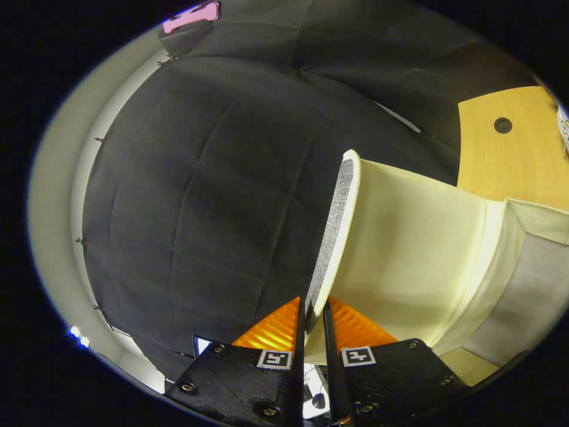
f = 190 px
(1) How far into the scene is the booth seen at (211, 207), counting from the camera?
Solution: Measured from the camera, the booth seen at (211, 207) is 66.6 cm away.
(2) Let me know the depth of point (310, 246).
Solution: Point (310, 246) has a depth from the camera of 70.3 cm.
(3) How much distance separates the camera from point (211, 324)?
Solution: Point (211, 324) is at a depth of 67.6 cm.
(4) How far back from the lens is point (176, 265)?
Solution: Point (176, 265) appears at a camera distance of 65.6 cm.
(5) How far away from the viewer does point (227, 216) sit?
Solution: The camera is separated from point (227, 216) by 67.3 cm.
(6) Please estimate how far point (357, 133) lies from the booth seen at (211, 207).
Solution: The distance separating point (357, 133) and the booth seen at (211, 207) is roughly 63.4 cm.
